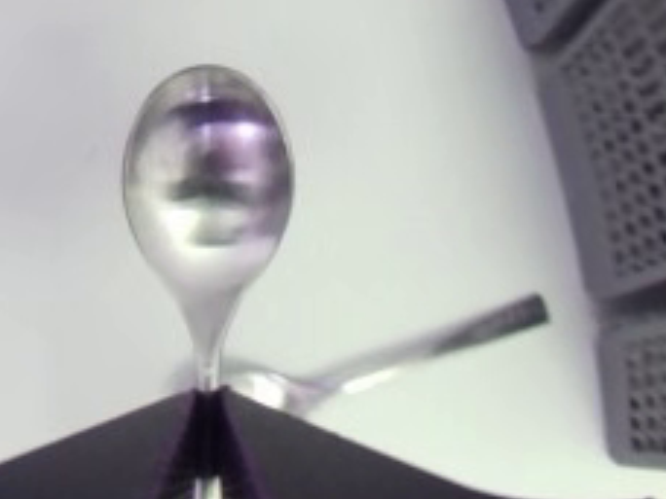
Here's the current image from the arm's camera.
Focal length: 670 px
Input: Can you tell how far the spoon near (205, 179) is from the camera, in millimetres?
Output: 99
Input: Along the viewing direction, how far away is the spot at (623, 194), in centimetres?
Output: 21
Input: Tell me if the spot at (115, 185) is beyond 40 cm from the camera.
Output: no
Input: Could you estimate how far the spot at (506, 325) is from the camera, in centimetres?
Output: 22
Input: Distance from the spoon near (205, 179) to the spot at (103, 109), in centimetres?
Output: 14
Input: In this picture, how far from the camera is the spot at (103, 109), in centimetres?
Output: 22
